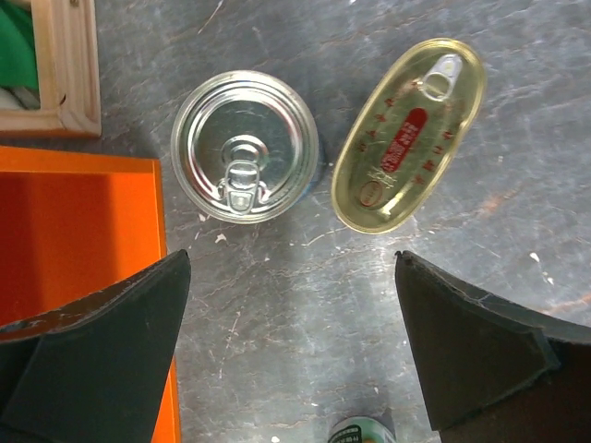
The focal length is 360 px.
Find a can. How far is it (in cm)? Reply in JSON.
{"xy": [245, 145], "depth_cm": 20.8}
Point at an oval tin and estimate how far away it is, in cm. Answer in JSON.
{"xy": [407, 133], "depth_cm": 25.9}
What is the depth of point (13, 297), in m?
0.340
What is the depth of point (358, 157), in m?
0.264
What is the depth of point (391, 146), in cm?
26.1
